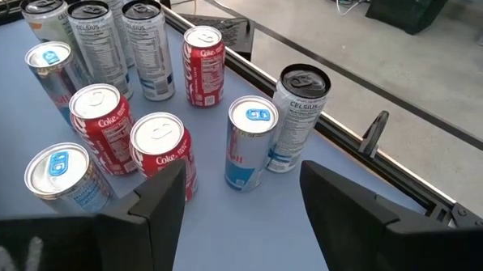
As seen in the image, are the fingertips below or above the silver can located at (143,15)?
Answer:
below
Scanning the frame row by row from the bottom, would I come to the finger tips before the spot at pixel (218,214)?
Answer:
nope
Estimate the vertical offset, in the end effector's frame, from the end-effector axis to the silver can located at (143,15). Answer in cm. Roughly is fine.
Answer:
up by 7 cm
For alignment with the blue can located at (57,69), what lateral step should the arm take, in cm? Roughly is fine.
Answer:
left by 22 cm
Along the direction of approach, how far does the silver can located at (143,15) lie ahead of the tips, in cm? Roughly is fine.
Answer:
28 cm
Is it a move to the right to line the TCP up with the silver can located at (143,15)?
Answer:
nope
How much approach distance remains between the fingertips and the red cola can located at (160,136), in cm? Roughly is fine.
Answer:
15 cm
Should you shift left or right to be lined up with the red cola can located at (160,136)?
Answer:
left
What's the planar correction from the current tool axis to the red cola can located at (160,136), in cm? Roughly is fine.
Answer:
left by 8 cm; down by 5 cm
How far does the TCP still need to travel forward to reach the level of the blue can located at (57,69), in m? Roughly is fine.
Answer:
0.23 m
